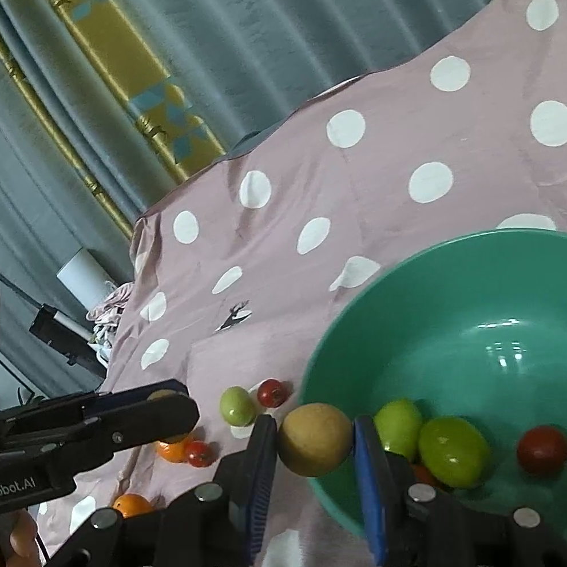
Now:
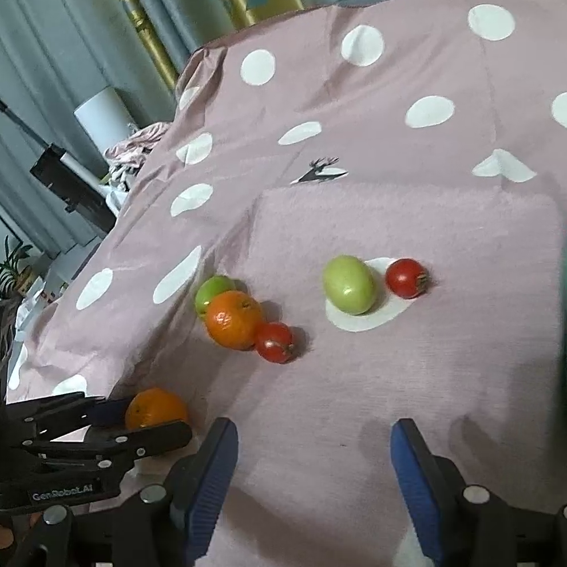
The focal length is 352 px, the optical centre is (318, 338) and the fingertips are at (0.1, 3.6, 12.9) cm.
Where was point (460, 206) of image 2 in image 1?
[309, 326]
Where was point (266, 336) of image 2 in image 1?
[190, 451]
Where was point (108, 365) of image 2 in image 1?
[106, 486]
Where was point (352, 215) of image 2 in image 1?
[246, 352]
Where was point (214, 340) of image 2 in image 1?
[164, 458]
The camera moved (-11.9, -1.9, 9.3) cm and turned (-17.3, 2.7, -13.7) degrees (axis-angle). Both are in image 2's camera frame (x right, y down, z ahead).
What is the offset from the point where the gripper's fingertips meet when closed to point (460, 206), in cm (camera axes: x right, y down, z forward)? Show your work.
Same point in image 1: (309, 326)
Lens distortion: too large to triangulate
Depth by eye ~ 24.1 cm
Right of the camera ~ 10.9 cm
Down from the camera ~ -10.1 cm
Offset = (right, down, depth) - fingertips = (10.9, -10.1, 24.1) - (0.1, 3.6, 12.9) = (10.8, -13.7, 11.2) cm
Would closing now pinch that exact spot? no
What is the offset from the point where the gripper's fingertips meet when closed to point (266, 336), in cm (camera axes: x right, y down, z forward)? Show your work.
Same point in image 1: (190, 451)
Lens distortion: too large to triangulate
Depth by eye ~ 23.2 cm
Right of the camera = (x - centre x) * depth / focal length = (266 - 318) * 23.2 / 352 = -3.4 cm
Down from the camera = (y - centre y) * depth / focal length = (336 - 338) * 23.2 / 352 = -0.1 cm
Offset = (right, down, depth) - fingertips = (-3.4, -0.1, 23.2) - (0.1, 3.6, 12.9) = (-3.5, -3.7, 10.3) cm
Would closing now pinch that exact spot? no
